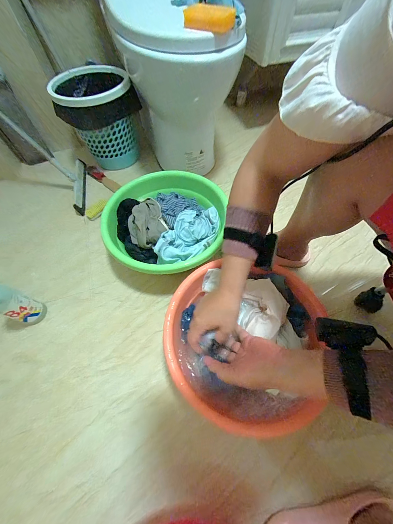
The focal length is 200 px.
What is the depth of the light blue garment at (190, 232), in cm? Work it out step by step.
Edge pixels: (159, 239), (216, 238)
Physical size ≈ 16.3 cm
Apparent size = sqrt((216 - 159)^2 + (239 - 238)^2) = 57 px
Depth = focal length * physical size / apparent size = 200 * 16.3 / 57 = 57.2 cm
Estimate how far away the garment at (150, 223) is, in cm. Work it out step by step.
Edge pixels: (148, 198), (147, 248)
Physical size ≈ 15.2 cm
Apparent size = sqrt((148 - 147)^2 + (248 - 198)^2) = 50 px
Depth = focal length * physical size / apparent size = 200 * 15.2 / 50 = 60.8 cm
